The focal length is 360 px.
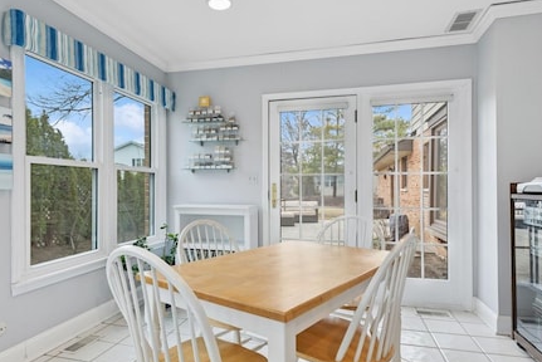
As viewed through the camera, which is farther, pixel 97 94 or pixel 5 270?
pixel 97 94

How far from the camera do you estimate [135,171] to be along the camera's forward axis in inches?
139

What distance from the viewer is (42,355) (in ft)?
7.46

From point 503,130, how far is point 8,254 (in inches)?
143

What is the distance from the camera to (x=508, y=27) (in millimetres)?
2994

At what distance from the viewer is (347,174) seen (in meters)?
3.71

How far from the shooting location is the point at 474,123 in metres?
3.43

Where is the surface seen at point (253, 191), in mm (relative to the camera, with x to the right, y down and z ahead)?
(-201, 123, 3872)

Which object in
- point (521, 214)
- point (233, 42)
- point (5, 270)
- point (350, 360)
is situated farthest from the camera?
point (233, 42)

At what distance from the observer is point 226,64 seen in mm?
3958

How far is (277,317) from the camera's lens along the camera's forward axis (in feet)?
3.56

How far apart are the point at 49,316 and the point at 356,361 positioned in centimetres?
218

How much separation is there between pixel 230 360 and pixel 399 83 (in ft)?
10.1

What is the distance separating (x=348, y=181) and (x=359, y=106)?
755 millimetres

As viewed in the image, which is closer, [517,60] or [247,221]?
[517,60]

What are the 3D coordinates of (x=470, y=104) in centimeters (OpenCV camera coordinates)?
(181, -68, 345)

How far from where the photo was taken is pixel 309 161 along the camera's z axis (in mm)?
3811

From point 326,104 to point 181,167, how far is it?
5.62ft

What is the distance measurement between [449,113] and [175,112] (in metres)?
2.83

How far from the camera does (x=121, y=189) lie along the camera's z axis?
3333mm

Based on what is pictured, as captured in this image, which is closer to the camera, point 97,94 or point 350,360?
point 350,360

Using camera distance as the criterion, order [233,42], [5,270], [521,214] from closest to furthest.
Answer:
[5,270]
[521,214]
[233,42]

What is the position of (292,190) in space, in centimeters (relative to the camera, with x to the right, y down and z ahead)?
(21, 11, 384)
